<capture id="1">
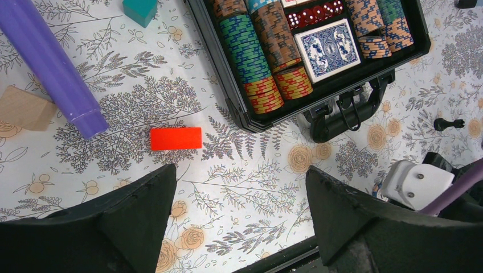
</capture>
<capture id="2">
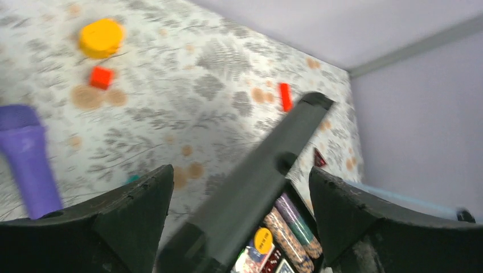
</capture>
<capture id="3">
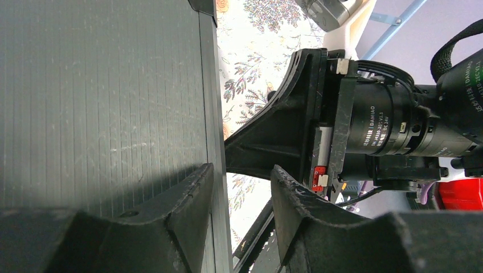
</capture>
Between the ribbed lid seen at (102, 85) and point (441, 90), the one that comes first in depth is the ribbed lid seen at (102, 85).
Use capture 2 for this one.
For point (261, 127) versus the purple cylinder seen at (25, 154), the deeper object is point (261, 127).
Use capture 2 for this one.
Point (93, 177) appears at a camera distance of 33.9 centimetres.
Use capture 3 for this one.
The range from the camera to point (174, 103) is 14.3 centimetres.
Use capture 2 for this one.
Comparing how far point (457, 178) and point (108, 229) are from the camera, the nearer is point (108, 229).
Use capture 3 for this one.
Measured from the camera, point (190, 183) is 10.9 centimetres away.
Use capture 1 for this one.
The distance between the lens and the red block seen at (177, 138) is 26.6 centimetres.
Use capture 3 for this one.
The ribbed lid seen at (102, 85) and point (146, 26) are 4.4 centimetres apart.
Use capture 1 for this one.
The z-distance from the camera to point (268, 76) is 27.4 centimetres.
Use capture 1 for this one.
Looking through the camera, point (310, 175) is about 13.9 centimetres away.
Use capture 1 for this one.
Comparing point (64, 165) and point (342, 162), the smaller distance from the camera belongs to point (64, 165).
